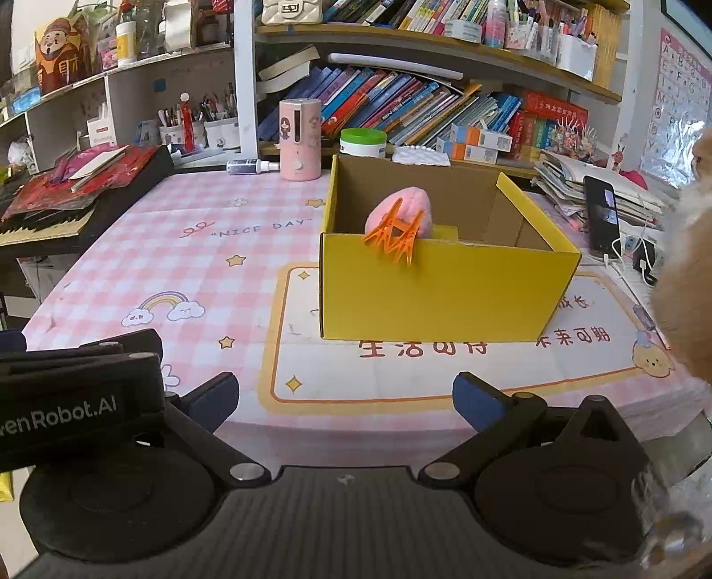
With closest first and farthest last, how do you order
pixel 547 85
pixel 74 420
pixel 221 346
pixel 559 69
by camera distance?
pixel 74 420
pixel 221 346
pixel 559 69
pixel 547 85

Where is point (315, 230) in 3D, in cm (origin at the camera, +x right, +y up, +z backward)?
(-4.2, 9.7, -49.0)

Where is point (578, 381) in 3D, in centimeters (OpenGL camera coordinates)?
(25.6, -9.2, -28.6)

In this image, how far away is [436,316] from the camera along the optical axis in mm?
302

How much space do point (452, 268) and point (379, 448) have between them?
157 mm

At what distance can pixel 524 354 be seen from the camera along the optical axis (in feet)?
1.035

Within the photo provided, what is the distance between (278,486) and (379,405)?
0.232 m

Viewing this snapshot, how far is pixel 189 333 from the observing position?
32.3 centimetres

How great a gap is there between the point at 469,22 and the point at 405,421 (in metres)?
0.736

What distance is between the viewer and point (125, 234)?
1.572 ft

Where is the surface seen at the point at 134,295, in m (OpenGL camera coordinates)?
(-0.263, 0.000, -0.362)

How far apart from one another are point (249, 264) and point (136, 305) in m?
0.156

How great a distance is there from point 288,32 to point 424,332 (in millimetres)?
657

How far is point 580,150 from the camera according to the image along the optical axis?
25.99 inches

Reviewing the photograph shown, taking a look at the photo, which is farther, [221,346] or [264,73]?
[264,73]

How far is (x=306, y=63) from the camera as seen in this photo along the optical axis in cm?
59.5

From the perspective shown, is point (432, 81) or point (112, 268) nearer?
point (112, 268)

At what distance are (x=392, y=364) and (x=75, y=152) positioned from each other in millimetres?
1249

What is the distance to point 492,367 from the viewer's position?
0.304 metres

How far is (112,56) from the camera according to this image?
544 millimetres

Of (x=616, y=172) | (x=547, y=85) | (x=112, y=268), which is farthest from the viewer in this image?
(x=547, y=85)

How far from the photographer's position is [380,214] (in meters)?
0.257

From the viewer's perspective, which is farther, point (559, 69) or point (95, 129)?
point (95, 129)
